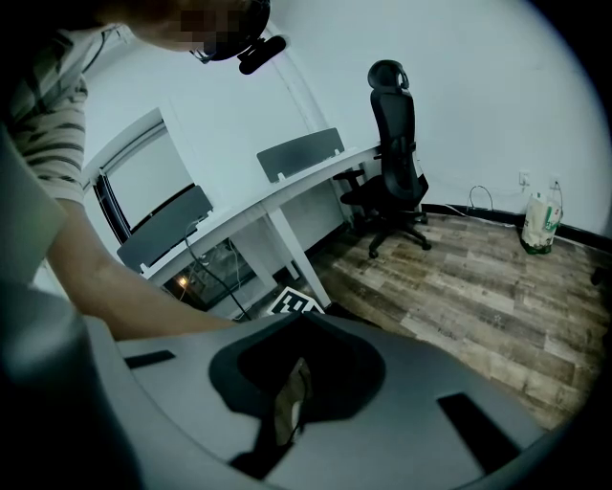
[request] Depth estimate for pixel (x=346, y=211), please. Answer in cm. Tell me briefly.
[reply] The depth of pixel (x=346, y=211) is 142.8 cm.
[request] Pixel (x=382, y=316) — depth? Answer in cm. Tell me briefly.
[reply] Looking through the camera, pixel (x=382, y=316) is about 65.1 cm away.
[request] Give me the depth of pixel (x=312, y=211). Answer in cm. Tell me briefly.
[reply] The depth of pixel (x=312, y=211) is 132.5 cm.
